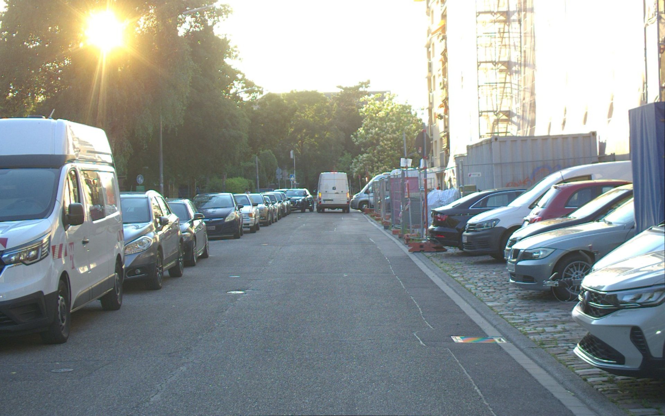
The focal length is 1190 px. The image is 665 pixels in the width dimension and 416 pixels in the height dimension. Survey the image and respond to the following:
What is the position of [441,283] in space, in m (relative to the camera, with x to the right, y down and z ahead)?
(1.87, 1.33, 19.90)

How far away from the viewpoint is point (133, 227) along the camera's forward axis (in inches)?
641

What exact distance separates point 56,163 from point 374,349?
413 centimetres

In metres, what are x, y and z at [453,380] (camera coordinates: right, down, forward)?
(1.03, 1.46, 9.87)

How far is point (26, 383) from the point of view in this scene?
9743mm

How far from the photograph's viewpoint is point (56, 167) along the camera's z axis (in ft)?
42.7

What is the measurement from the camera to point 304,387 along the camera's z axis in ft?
30.8

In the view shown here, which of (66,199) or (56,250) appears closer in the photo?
(56,250)

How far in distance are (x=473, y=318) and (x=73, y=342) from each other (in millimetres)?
5142

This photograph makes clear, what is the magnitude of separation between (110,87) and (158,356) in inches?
1289

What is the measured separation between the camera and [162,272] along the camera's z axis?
18.3 meters

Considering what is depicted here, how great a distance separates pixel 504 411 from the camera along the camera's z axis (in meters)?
8.41

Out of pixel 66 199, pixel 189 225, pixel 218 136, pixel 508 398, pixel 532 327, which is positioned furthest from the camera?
pixel 218 136

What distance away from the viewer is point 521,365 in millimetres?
10894

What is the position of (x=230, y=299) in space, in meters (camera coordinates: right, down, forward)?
(-1.44, 1.37, 17.11)

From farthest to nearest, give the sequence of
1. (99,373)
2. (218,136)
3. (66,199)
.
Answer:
(218,136), (66,199), (99,373)

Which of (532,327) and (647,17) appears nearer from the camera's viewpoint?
(532,327)

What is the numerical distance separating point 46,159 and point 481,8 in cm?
3928

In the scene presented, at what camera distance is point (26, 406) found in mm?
8659

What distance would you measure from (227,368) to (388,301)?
6.79 meters

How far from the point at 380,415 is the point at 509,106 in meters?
40.9

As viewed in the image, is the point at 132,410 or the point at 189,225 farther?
the point at 189,225

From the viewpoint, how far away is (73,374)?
33.0 ft
